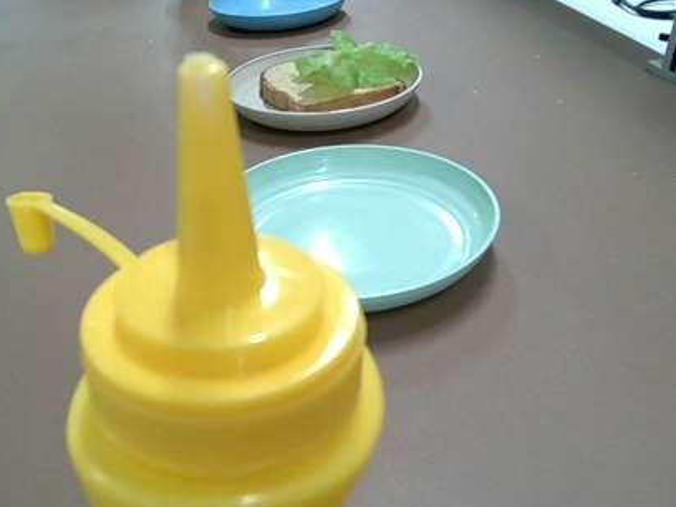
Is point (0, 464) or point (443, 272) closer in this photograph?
point (0, 464)

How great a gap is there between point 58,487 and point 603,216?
391 millimetres

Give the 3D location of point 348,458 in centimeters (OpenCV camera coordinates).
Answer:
(0.1, 2.7, 8.4)

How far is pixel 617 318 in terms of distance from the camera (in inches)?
14.68

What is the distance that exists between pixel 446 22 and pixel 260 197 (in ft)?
1.707

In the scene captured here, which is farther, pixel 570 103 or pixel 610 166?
pixel 570 103

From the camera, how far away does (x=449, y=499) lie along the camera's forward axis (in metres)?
0.276

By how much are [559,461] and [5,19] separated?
110.9 cm

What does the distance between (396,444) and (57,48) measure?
0.812 metres

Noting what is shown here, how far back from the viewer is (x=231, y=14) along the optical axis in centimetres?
93.1

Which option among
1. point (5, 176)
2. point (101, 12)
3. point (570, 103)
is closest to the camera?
point (5, 176)

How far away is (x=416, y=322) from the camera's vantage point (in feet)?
1.240

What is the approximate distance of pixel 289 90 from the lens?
0.633 m

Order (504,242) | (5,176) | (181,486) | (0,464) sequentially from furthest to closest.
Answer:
(5,176) > (504,242) > (0,464) > (181,486)

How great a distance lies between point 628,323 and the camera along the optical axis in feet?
1.213

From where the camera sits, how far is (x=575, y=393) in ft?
1.073

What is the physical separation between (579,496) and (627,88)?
0.504m

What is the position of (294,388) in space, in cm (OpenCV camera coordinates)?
(-0.5, 1.6, 7.6)

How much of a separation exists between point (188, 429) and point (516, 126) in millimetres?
572

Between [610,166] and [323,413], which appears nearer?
[323,413]

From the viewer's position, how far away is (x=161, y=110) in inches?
26.62

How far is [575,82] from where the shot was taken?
68.3cm

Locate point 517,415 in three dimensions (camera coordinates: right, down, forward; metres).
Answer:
(0.089, 0.080, 0.315)
